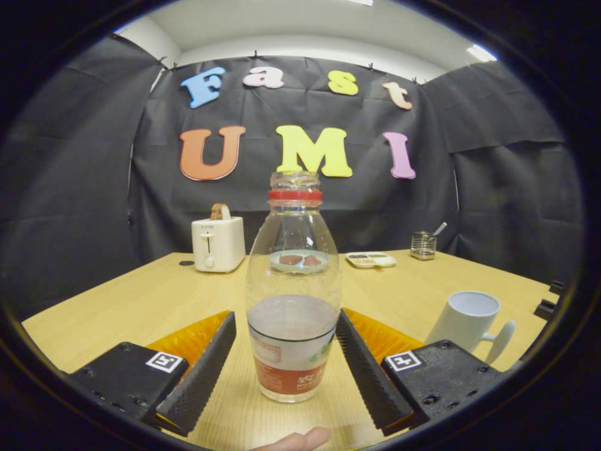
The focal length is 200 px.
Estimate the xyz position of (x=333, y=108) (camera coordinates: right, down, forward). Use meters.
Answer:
(0.188, -0.706, 0.901)

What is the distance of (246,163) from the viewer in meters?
0.824

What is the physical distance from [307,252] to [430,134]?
4.515ft

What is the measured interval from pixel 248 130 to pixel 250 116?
0.317 feet

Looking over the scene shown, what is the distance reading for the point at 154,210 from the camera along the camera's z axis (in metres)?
0.755

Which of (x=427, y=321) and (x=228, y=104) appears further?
(x=228, y=104)

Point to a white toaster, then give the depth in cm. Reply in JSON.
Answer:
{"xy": [217, 244], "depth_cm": 51.3}

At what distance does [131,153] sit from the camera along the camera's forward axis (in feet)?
2.216

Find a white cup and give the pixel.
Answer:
(466, 320)

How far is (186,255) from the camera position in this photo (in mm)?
696

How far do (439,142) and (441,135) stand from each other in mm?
84

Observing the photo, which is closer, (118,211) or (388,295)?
(388,295)

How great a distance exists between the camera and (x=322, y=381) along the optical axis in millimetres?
156

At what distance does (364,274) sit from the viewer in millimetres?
507

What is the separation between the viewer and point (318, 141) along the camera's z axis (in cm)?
88.0

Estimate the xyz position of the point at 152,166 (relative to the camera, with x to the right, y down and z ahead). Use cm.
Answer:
(-67.6, -32.7, 73.2)

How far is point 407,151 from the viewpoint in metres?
0.947

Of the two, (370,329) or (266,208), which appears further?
(266,208)

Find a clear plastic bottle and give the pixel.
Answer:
(294, 294)

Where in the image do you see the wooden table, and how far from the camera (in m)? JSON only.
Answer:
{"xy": [128, 307], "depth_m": 0.250}

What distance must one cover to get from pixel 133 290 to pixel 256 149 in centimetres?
77.4

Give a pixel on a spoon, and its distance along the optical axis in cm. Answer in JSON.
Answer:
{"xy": [441, 227], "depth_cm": 61.3}
